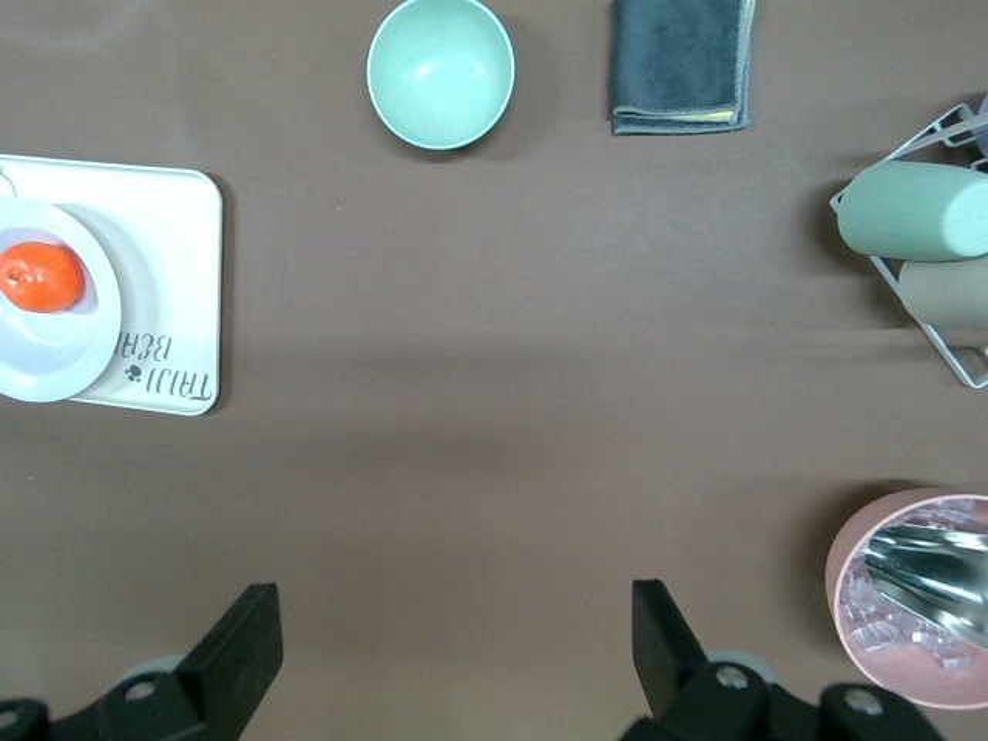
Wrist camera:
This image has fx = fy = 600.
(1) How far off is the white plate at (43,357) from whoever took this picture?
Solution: 68.4cm
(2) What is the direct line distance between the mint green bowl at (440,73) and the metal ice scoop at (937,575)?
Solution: 66.1cm
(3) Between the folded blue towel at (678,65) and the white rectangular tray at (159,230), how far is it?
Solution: 55.8cm
